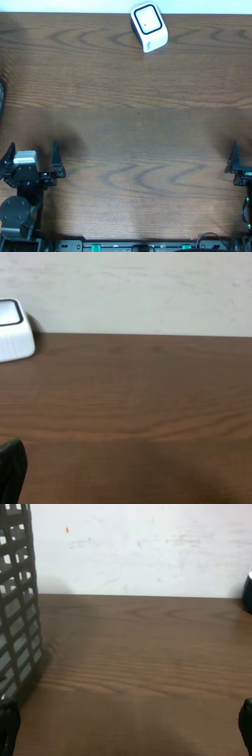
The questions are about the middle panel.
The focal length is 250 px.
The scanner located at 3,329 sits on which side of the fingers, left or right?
Left, judging by the image.
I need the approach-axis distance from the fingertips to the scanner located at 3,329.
That'd be 35.9 centimetres.
